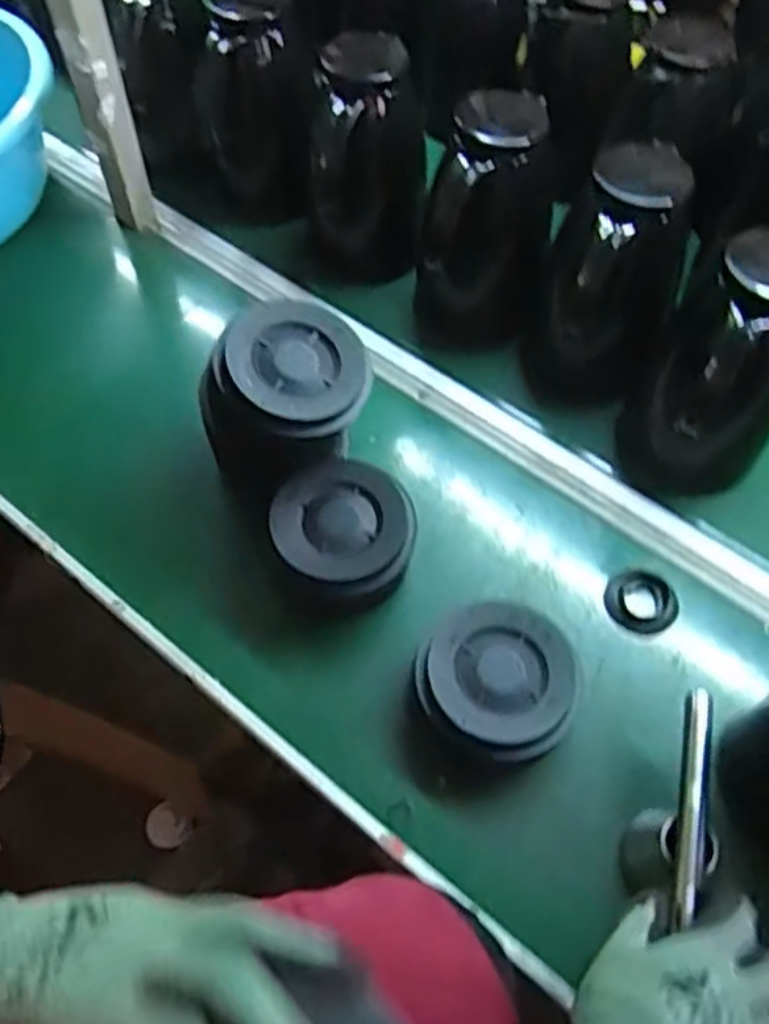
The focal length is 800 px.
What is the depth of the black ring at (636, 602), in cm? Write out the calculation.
Edge pixels: (604, 602), (677, 602)
Actual span ≈ 6.2 cm
Span in the image = 677 − 604 = 73 px
Depth = focal length × actual span / span in the image = 800 × 6.2 / 73 = 67.9 cm
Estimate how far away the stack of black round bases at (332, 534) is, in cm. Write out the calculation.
Edge pixels: (341, 458), (341, 610)
Actual span ≈ 13.2 cm
Span in the image = 610 − 458 = 152 px
Depth = focal length × actual span / span in the image = 800 × 13.2 / 152 = 69.5 cm
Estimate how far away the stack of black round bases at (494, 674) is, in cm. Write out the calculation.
Edge pixels: (497, 601), (497, 767)
Actual span ≈ 13.0 cm
Span in the image = 767 − 601 = 166 px
Depth = focal length × actual span / span in the image = 800 × 13.0 / 166 = 62.7 cm
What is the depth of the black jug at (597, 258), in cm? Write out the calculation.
Edge pixels: (651, 142), (573, 407)
Actual span ≈ 24.7 cm
Span in the image = √((651 − 573)² + (407 − 142)²) = 276 px
Depth = focal length × actual span / span in the image = 800 × 24.7 / 276 = 71.6 cm
